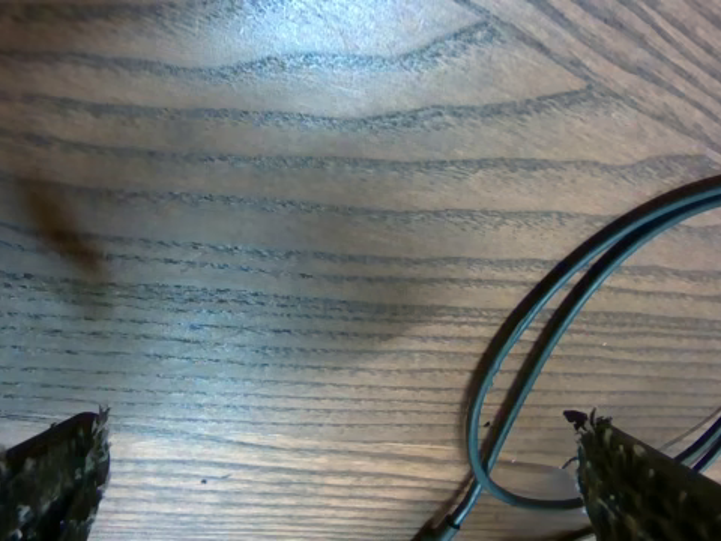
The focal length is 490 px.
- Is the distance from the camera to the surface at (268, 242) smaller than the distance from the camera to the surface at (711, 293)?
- Yes.
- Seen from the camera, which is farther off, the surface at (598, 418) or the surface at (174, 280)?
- The surface at (598, 418).
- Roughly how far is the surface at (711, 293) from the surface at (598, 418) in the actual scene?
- 6.2 centimeters.
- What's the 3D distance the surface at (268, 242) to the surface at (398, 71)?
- 4.7 centimeters.
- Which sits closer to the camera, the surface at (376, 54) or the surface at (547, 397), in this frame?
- The surface at (376, 54).
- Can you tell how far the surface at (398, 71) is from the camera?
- 10.1 centimeters.
